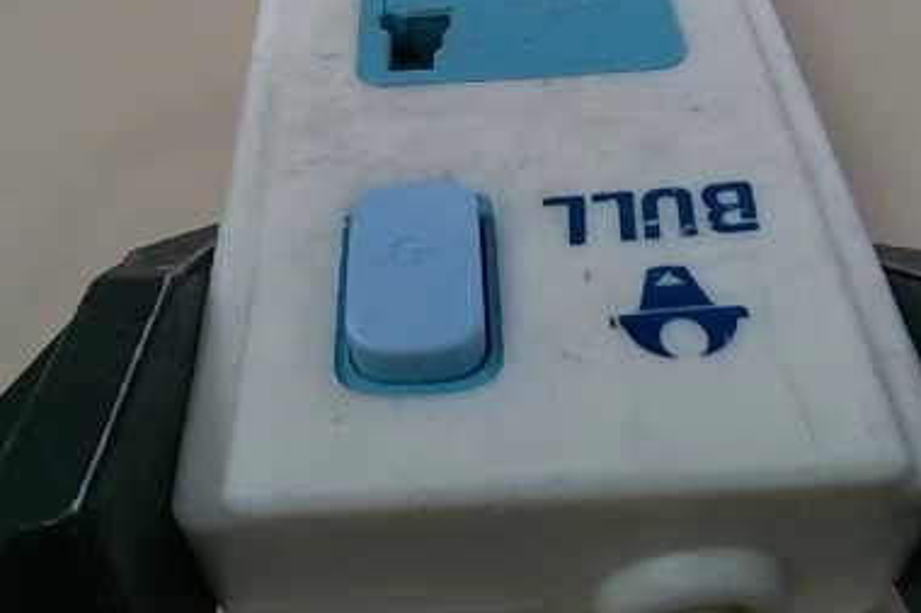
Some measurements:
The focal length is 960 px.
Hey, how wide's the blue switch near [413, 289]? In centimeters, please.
1.1 cm
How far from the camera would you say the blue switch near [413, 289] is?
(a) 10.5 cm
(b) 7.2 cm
b
